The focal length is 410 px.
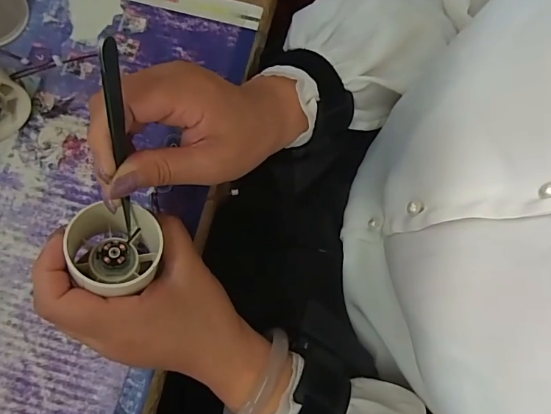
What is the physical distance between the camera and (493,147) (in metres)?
0.210

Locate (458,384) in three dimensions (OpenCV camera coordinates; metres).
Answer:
(0.088, 0.085, 0.204)

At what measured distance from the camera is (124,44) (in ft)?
1.060

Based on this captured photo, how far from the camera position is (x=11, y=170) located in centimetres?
29.9

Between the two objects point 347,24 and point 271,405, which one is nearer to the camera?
point 271,405

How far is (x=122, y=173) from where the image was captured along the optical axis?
0.655 ft

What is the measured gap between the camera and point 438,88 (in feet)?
0.789

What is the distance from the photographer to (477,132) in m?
0.218

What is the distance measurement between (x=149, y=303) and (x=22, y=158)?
16.8 cm

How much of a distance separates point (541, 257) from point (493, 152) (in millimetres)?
55

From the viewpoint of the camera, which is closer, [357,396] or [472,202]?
[472,202]

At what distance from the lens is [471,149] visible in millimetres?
220

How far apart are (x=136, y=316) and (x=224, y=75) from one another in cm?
19.7

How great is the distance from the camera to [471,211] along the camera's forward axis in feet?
0.691

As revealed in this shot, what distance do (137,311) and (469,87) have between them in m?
0.212

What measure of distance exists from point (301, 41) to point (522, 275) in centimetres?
21.7

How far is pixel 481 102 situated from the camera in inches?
8.52

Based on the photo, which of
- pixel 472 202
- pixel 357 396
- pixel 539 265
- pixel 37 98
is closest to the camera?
pixel 539 265

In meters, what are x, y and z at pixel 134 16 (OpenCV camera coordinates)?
(-0.114, -0.153, 0.328)

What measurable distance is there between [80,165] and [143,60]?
0.314ft

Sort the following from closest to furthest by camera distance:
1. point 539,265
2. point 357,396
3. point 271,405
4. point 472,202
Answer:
1. point 539,265
2. point 472,202
3. point 271,405
4. point 357,396

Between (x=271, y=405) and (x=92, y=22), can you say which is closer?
(x=271, y=405)

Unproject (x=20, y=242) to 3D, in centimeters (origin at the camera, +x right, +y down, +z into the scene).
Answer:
(-18.5, 2.6, 29.1)
